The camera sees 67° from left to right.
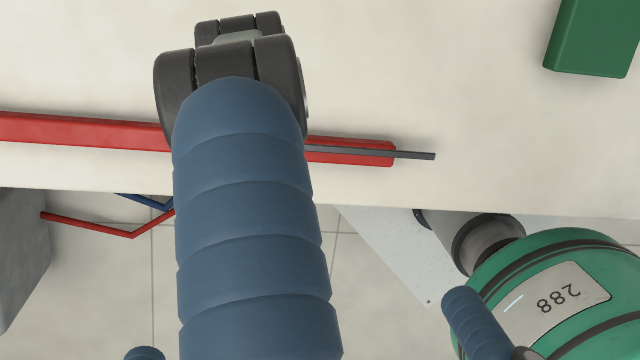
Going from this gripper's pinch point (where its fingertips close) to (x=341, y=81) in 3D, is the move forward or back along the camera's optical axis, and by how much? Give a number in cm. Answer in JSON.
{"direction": "forward", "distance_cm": 40.0}

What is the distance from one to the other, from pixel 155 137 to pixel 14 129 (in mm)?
148

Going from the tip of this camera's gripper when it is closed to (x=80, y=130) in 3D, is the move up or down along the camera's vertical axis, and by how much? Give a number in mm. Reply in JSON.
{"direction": "up", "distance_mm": 81}

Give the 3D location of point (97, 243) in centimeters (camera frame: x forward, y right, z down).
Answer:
(152.1, -70.5, 20.1)

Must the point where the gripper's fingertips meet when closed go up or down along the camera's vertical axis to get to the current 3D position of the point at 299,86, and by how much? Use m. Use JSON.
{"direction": "up", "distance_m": 0.038}

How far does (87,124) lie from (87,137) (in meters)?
0.01

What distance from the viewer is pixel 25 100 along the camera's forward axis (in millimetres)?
535

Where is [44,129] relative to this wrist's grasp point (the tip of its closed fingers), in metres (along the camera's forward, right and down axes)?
(0.354, -0.292, -0.082)

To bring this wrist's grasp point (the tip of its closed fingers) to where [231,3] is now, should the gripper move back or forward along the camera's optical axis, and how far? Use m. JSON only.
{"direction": "forward", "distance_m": 0.348}

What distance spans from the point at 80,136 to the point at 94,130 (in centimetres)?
1.7

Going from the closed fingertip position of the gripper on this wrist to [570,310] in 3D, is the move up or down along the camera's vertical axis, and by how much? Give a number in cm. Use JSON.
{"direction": "down", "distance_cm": 14.3}

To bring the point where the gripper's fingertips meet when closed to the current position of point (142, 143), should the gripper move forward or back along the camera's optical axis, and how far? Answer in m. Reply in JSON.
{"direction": "forward", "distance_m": 0.375}

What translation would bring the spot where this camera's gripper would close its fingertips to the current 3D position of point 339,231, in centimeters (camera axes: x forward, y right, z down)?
(144.7, 7.7, 14.8)

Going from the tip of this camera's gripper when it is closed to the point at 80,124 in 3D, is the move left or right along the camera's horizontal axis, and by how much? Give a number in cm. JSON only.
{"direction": "left", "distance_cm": 25.4}

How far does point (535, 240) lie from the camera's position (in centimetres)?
75.4

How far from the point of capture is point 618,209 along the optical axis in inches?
27.83

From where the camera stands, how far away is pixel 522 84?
1.987ft

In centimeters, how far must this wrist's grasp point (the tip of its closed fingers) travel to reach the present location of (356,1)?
43.2

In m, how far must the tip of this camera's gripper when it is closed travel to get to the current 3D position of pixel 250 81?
0.12

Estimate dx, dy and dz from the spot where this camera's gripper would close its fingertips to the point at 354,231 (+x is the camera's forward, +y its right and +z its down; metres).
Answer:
(1.455, 0.128, 0.148)
